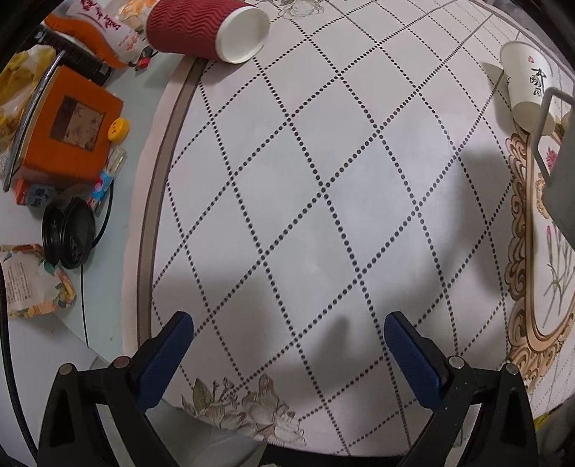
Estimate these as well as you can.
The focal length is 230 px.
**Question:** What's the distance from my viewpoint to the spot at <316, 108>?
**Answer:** 160 millimeters

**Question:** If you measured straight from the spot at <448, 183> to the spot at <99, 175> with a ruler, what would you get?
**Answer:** 343 millimeters

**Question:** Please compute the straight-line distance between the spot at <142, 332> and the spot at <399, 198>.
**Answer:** 253 millimeters

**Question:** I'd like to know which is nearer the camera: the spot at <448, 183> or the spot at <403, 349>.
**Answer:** the spot at <403, 349>

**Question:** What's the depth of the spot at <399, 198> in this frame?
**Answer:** 146 millimeters

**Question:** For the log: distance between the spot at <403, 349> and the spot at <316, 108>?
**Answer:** 168 millimeters

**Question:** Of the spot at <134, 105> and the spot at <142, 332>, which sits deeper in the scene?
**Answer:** the spot at <134, 105>

